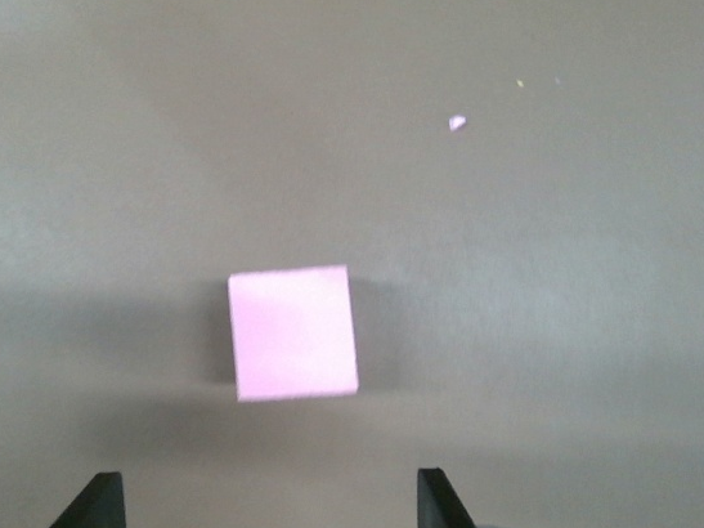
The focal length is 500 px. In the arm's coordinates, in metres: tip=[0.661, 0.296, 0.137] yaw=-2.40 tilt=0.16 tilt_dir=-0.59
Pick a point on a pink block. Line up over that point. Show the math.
Pink block: at (292, 325)
Where the gripper would land: (294, 400)
Offset right in the image ≈ 0.003 m
Offset up in the image ≈ 0.048 m
Image right, in the arm's axes = (cos(yaw), sin(yaw)) = (cos(-2.40), sin(-2.40)) = (-0.737, -0.675)
Image up, in the arm's axes = (-sin(yaw), cos(yaw)) = (0.675, -0.737)
Move = offset right × image right + offset up × image up = 0.003 × (-0.737, -0.675) + 0.048 × (0.675, -0.737) = (0.030, -0.037) m
Target = tip + move = (0.661, 0.296) + (0.030, -0.037) = (0.691, 0.259) m
Distance to move = √(0.030² + (-0.037)²) = 0.048 m
Lined up before moving (within 0.02 m)? 0.048 ≥ 0.02, so no
